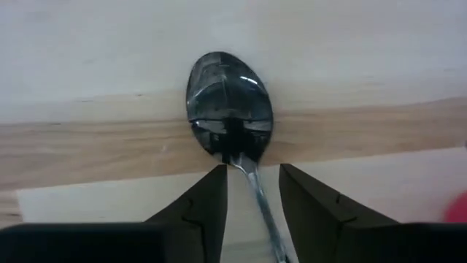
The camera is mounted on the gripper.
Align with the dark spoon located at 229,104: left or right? left
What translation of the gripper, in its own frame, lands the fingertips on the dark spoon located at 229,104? left by 0.5 in, up by 1.2 in, forward by 0.5 in
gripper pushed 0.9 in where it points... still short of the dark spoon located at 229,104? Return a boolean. false
